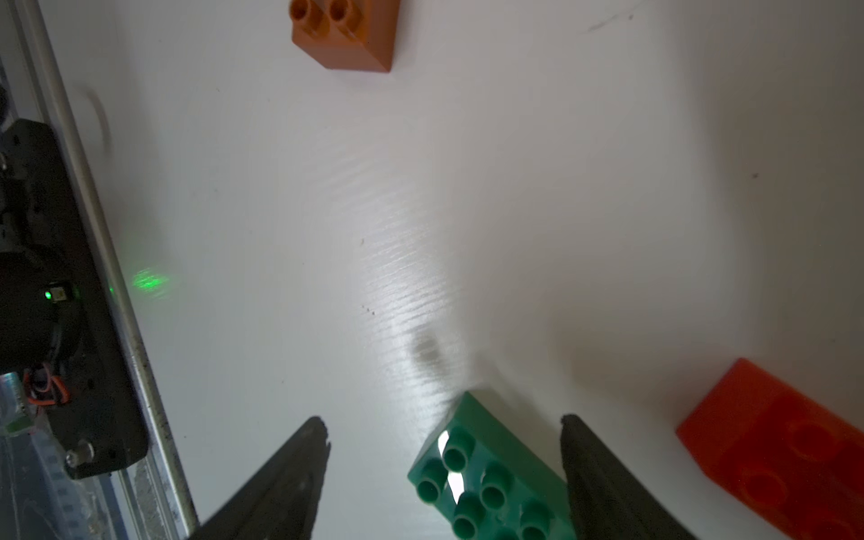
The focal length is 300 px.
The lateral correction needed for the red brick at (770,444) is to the right.
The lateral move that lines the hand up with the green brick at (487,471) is 1.6 centimeters right.
